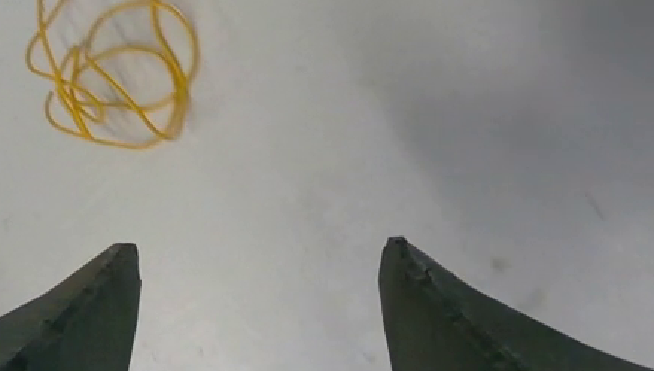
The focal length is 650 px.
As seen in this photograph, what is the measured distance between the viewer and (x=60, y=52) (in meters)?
0.27

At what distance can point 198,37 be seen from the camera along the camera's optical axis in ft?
0.81

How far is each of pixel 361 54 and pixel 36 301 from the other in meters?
0.15

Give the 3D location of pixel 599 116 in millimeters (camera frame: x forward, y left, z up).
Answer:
(209, -84, 22)

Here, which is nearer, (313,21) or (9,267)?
(313,21)

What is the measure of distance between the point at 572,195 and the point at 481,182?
2.8 cm

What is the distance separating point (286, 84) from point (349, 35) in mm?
30

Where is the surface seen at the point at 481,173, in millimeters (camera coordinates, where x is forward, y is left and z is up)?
(223, -51, 5)

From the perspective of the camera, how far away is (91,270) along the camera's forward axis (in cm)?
11.9

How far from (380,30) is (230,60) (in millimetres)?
59

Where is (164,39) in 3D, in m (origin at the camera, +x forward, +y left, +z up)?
(0.252, 0.066, 0.059)

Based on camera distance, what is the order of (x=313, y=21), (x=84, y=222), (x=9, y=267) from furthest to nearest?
(x=9, y=267), (x=84, y=222), (x=313, y=21)

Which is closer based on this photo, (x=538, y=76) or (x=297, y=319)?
(x=538, y=76)

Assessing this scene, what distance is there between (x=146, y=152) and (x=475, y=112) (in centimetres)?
13.4

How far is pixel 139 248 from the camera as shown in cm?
27.6

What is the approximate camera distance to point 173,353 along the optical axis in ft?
0.93

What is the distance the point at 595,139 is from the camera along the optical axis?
0.21 meters

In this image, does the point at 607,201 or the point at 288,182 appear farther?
the point at 288,182

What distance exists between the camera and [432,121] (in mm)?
225

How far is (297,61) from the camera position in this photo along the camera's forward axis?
23.6 cm

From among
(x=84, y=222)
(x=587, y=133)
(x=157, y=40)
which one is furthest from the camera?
(x=84, y=222)

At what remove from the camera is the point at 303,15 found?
0.23m

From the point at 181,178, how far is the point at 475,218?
0.12 m
